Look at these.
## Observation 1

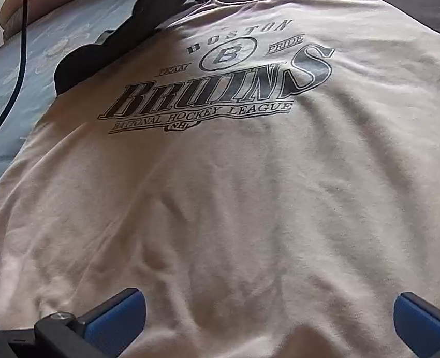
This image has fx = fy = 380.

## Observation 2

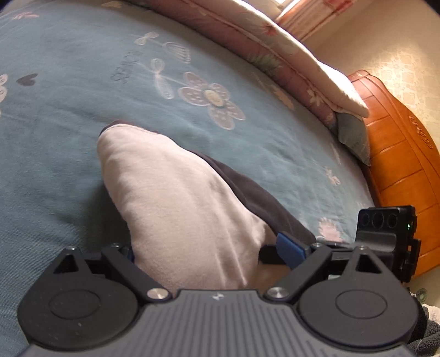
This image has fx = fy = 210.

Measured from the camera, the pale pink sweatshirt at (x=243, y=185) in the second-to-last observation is 0.235 m away.
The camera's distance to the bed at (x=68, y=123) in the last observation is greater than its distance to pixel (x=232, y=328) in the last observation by 0.167 m.
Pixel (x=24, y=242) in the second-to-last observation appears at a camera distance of 0.287 m.
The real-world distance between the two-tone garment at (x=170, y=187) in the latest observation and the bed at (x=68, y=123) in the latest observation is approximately 0.207 m.
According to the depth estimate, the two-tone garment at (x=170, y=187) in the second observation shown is 0.126 m from the camera.
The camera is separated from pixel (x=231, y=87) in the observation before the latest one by 0.328 m.
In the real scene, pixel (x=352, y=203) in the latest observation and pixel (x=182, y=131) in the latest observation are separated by 0.793 m, point to point.
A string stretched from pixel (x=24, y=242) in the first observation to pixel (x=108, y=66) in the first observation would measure 0.271 m.
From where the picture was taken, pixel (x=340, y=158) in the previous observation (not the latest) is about 0.220 m away.
